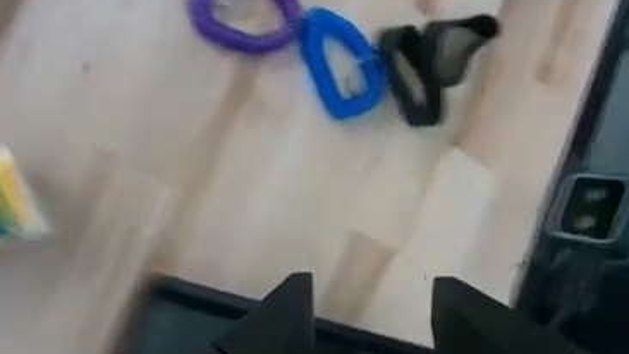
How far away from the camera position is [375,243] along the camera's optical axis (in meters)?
0.309

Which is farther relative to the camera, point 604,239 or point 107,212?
point 604,239

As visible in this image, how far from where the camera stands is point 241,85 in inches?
10.64

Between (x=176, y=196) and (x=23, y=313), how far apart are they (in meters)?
0.080

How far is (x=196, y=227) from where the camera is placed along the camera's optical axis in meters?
0.262

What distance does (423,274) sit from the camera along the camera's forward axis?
0.325 meters

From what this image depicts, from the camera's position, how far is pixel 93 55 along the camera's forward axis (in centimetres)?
24.0

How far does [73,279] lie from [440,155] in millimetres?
207

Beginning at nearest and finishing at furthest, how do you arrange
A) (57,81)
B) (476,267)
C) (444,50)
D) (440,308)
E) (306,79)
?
1. (440,308)
2. (57,81)
3. (306,79)
4. (444,50)
5. (476,267)

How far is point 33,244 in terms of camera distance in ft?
0.756

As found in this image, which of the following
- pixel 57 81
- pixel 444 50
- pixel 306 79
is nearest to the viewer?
pixel 57 81

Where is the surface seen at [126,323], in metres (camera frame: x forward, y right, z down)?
(0.248, -0.085, 0.066)

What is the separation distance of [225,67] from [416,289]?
0.165 m

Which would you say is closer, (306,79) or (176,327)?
(176,327)

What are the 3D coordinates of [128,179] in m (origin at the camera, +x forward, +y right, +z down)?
(0.247, -0.083, 0.001)

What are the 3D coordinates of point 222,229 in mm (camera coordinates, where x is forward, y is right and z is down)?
(268, -44, 25)

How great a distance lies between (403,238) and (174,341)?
0.138m

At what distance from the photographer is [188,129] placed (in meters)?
0.259

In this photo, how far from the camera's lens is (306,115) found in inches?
11.30

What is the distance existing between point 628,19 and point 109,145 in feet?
1.210

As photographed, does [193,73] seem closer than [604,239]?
Yes

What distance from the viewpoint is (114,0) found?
0.243 metres

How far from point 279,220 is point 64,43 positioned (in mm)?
125
